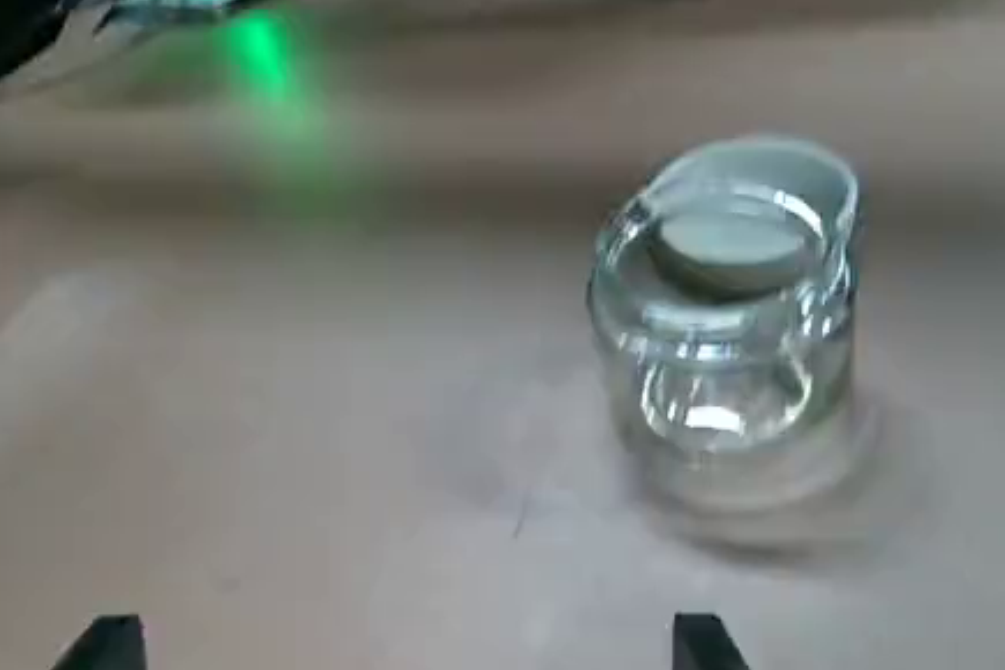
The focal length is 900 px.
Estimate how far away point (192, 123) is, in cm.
62.2
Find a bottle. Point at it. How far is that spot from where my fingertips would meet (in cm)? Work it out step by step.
Where the fingertips would meet: pixel (416, 622), depth ≈ 15.6 cm
Bottle: pixel (726, 331), depth ≈ 28.3 cm
Forward = object depth − fingertip depth = 28.3 − 15.6 = 12.7 cm
Right of the fingertips ≈ 9.1 cm
Down from the fingertips ≈ -4.7 cm
Total distance = √(forward² + right² + down²) = √(12.7² + 9.1² + (-4.7)²) = 16.3 cm
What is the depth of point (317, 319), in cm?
41.3
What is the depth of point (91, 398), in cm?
41.1
